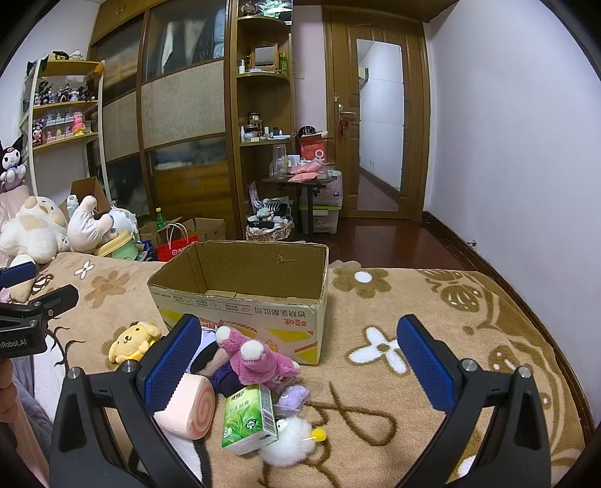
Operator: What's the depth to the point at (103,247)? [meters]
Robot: around 0.730 m
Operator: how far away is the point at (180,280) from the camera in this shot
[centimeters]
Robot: around 35.6 cm
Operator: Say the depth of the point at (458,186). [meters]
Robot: around 1.403 m
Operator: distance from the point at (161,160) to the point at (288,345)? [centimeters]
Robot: around 161.6 cm
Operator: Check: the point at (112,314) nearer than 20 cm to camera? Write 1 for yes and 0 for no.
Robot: 0
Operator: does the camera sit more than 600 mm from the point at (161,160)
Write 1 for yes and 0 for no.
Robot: 1
